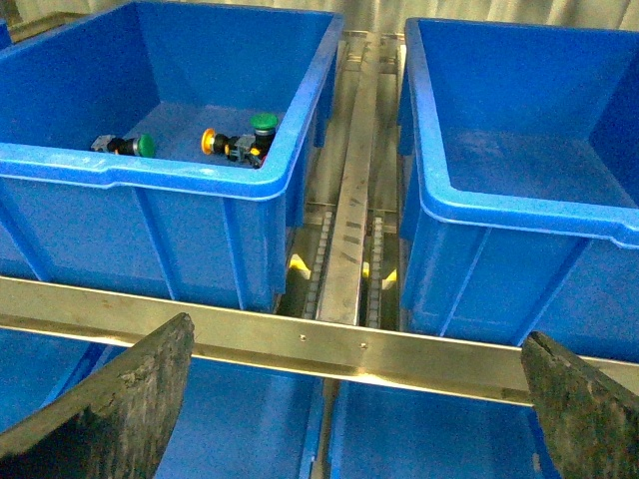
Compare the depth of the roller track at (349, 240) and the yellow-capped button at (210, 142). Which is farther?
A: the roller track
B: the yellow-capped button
B
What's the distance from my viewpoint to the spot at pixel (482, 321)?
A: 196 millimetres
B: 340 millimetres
B
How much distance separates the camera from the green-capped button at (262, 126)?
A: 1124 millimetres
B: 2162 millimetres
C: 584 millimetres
C
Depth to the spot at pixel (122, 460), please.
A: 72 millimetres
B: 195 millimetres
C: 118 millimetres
A
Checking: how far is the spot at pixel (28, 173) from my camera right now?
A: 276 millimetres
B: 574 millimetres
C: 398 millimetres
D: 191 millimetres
A
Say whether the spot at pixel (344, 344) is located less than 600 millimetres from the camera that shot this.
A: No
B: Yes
B
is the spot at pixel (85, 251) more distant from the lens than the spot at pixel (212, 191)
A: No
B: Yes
B
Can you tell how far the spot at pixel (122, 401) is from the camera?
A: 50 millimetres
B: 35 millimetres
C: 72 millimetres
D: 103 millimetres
C
